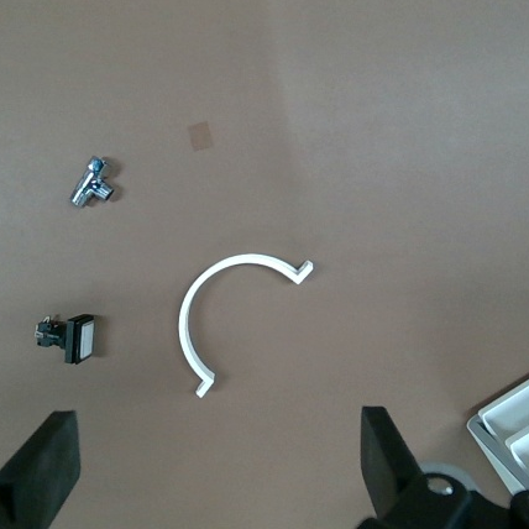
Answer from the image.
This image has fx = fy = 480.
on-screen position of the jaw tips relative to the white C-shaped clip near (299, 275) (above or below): Below.
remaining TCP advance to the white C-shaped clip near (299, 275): 37.3 centimeters.
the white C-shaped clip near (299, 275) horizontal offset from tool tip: Right by 6.3 centimeters.
